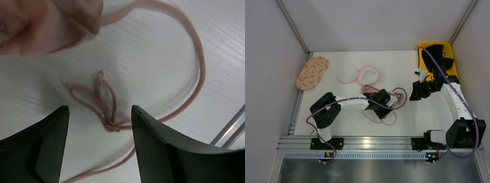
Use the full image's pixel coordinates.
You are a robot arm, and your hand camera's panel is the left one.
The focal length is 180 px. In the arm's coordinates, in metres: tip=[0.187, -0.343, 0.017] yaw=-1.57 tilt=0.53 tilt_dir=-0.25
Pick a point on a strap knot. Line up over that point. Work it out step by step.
Strap knot: pixel (110, 125)
Spot straight below the gripper: (98, 108)
Gap right in the picture ≈ 0.010 m
Gap up in the picture ≈ -0.018 m
Picture right, in the arm's axes = (cos(yaw), sin(yaw)) = (cos(-1.57), sin(-1.57)) = (0.001, -1.000)
Picture up, in the arm's axes = (-sin(yaw), cos(yaw)) = (1.000, 0.001)
Move = gap right * picture right + gap up * picture up = 0.010 * (0.001, -1.000) + (-0.018) * (1.000, 0.001) = (-0.018, -0.010) m
New position = tip + move = (0.187, -0.343) + (-0.018, -0.010) = (0.169, -0.353) m
Distance to move = sqrt((-0.018)^2 + (-0.010)^2) = 0.021 m
Lined up to begin with (within 0.02 m)? 0.021 >= 0.02, so no
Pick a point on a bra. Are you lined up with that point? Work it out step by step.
Bra: pixel (26, 12)
Spot straight below the gripper: (98, 108)
Gap right in the picture ≈ -0.034 m
Gap up in the picture ≈ 0.073 m
Picture right, in the arm's axes = (cos(yaw), sin(yaw)) = (cos(-1.57), sin(-1.57)) = (0.001, -1.000)
Picture up, in the arm's axes = (-sin(yaw), cos(yaw)) = (1.000, 0.001)
Move = gap right * picture right + gap up * picture up = -0.034 * (0.001, -1.000) + 0.073 * (1.000, 0.001) = (0.073, 0.034) m
New position = tip + move = (0.187, -0.343) + (0.073, 0.034) = (0.260, -0.309) m
Distance to move = sqrt(0.073^2 + 0.034^2) = 0.081 m
Lined up (within 0.02 m)? 0.081 >= 0.02, so no
